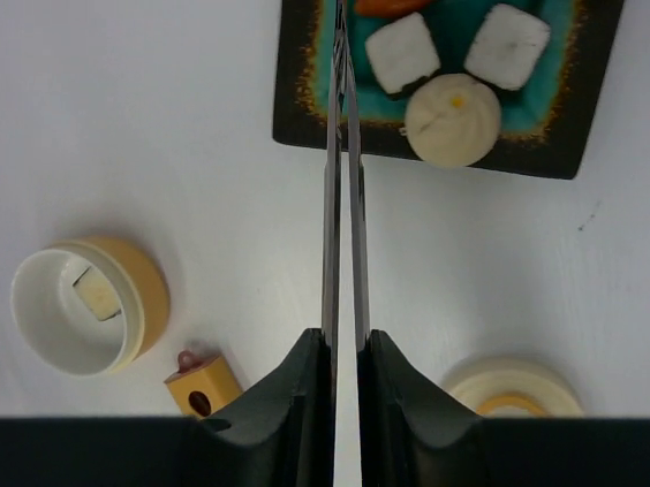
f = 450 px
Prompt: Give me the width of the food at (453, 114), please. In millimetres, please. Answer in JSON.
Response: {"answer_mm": 57}

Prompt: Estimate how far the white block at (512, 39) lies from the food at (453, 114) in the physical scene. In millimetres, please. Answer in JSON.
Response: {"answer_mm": 56}

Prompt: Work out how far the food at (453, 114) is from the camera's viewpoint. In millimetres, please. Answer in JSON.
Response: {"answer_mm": 265}

